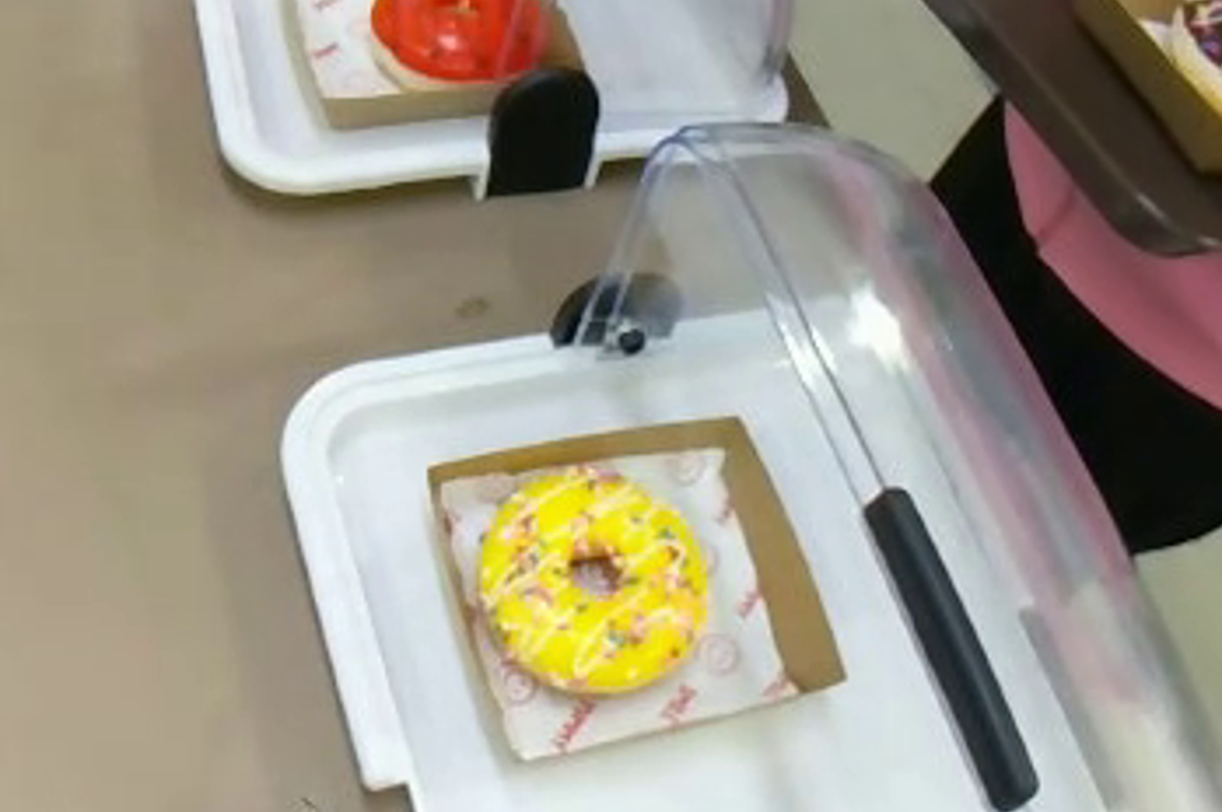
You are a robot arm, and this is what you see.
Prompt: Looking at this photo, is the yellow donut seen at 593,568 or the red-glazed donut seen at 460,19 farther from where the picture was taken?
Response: red-glazed donut

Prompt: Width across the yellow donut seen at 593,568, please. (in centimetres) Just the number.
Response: 9.0

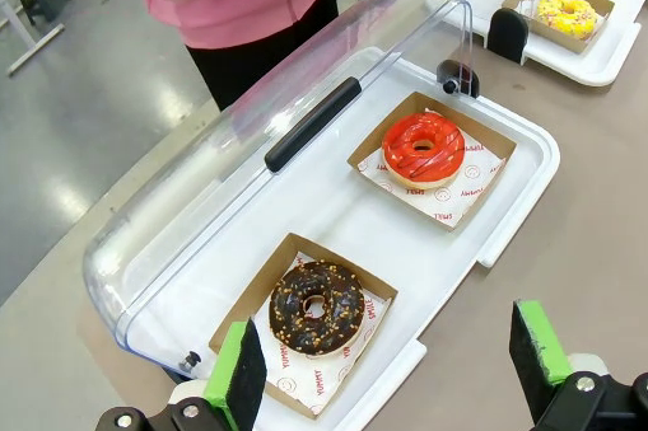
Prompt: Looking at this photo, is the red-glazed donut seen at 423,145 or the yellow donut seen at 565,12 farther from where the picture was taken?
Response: yellow donut

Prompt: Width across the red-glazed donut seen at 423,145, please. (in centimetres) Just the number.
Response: 8.8

